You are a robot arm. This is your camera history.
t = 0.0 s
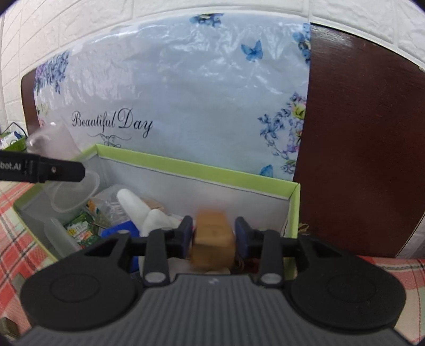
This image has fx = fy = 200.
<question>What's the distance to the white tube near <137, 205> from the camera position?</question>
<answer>6.5 in</answer>
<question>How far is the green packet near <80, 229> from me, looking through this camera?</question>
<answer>8.1 in</answer>
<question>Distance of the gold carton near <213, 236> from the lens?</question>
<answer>4.8 in</answer>
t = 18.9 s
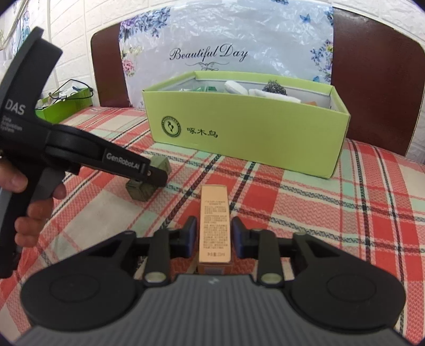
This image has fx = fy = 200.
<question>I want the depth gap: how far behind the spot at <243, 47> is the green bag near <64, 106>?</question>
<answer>7.3 in</answer>
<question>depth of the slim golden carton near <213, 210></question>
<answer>5.4 in</answer>
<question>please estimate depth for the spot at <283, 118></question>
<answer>7.9 in</answer>
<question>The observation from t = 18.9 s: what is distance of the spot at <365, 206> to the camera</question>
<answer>7.2 in</answer>
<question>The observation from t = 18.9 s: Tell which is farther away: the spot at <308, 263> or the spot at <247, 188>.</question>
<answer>The spot at <247, 188></answer>
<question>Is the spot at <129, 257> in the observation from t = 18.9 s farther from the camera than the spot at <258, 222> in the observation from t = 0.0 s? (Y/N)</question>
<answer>N</answer>
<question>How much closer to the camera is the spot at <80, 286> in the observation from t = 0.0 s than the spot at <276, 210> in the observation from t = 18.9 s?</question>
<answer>6.0 in</answer>
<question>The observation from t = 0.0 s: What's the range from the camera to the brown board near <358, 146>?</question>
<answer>5.9 in</answer>
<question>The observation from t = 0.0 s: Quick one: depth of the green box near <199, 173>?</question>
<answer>8.3 in</answer>
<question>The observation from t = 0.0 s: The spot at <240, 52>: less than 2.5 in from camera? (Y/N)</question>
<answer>N</answer>
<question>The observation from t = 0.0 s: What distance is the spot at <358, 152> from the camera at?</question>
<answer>5.9 in</answer>
